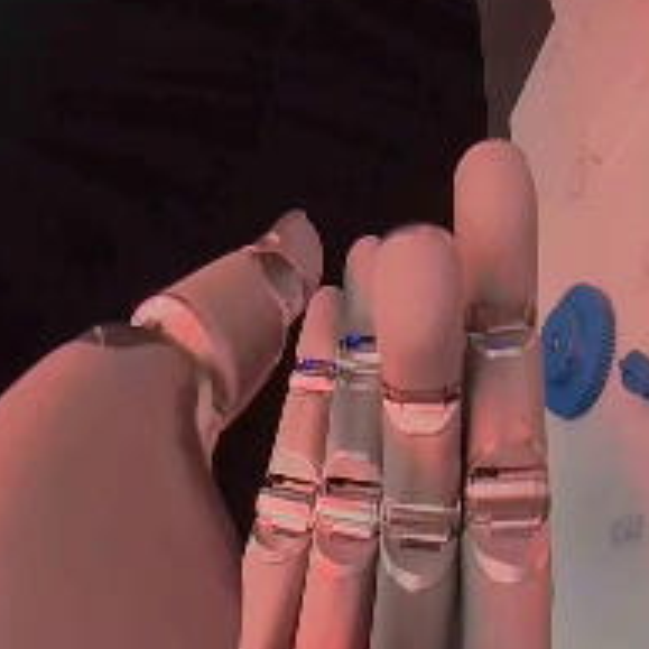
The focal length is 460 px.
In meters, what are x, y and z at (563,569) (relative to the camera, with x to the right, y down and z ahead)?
(0.134, 0.098, 0.220)

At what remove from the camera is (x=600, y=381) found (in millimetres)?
224

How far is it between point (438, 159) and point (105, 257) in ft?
1.810

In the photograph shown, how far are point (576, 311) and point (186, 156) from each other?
646 mm

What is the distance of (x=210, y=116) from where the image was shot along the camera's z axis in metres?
0.761

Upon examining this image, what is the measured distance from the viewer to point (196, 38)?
2.737 ft

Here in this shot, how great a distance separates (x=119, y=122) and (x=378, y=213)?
1.559 ft

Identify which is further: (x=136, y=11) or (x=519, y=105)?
(x=136, y=11)

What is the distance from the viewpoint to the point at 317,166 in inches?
28.82

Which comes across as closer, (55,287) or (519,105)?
(519,105)

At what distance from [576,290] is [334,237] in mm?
468

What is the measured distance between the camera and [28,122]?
0.767 m

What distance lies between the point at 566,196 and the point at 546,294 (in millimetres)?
55

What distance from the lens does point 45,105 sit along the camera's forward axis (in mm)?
779

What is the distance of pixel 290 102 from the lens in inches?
30.57

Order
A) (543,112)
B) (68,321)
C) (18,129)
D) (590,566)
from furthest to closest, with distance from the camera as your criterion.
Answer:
(18,129), (68,321), (543,112), (590,566)

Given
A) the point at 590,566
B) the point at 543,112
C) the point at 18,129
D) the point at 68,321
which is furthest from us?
the point at 18,129

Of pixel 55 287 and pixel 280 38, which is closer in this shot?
pixel 55 287

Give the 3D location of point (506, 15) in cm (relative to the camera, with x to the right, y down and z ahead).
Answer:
(23.4, -30.2, 51.7)

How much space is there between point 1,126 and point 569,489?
1.036 metres

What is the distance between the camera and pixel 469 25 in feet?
2.984

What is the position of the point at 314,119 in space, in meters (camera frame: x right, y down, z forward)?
(-0.009, -0.278, 0.765)

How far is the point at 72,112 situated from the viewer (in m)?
0.769
